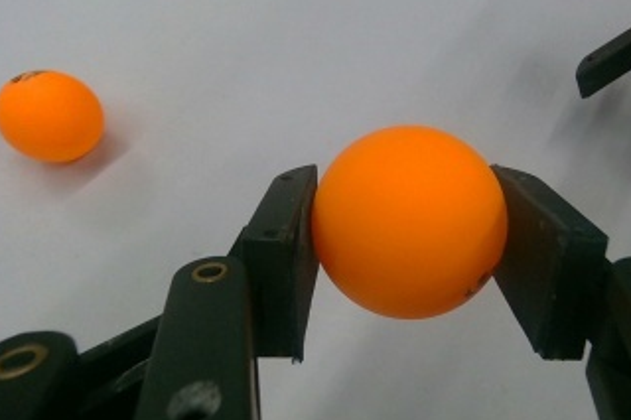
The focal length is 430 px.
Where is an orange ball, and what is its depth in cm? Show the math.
Position in the image: (46, 109)
Edge pixels: (49, 71), (49, 160)
Size in pixels = 160 − 71 = 89 px
Physical size ≈ 3.8 cm
Distance = focal length × physical size ÷ size in pixels = 430 × 3.8 ÷ 89 = 18.4 cm
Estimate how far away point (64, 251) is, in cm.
18.3
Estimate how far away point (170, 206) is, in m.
0.200
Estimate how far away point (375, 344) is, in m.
0.184
